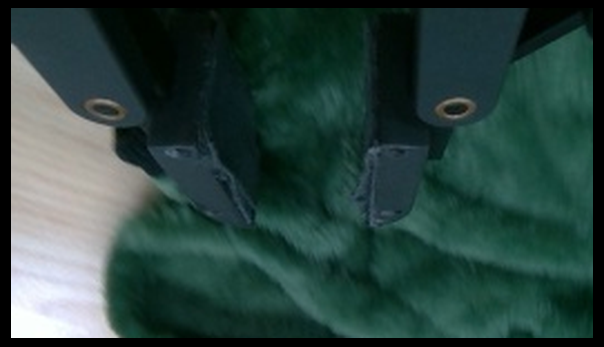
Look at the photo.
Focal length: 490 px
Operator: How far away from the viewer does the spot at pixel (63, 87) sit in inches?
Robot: 2.7
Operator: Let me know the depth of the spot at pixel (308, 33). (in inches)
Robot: 3.4
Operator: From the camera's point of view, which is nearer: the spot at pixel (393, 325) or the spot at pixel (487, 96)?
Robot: spot at pixel (487, 96)
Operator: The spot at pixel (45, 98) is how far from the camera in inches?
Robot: 4.8
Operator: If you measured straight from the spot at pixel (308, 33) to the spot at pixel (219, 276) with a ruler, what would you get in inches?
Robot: 2.8
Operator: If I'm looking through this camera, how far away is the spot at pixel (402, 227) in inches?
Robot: 4.4
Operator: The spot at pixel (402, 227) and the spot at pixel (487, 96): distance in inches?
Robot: 2.1
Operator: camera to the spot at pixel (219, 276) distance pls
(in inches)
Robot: 5.1
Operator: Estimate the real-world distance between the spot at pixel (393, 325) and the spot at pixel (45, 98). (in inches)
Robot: 4.0
